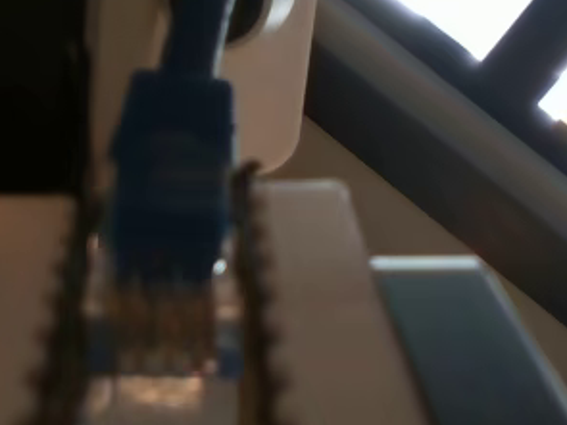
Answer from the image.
- shallower of the surface at 502,175 and the surface at 139,250: surface at 139,250
- the surface at 425,97 depth (from camera) (cm): 202.5
- the surface at 243,218 camera range (cm): 12.1
- the surface at 139,310 depth estimate (cm): 11.0
- depth excess of the surface at 204,285 over the surface at 441,406 (cm): 2.8
- real distance the surface at 204,285 to the surface at 139,250 (cm): 0.8
- estimated 3D distance, the surface at 441,406 to the surface at 425,97 (cm): 196.2
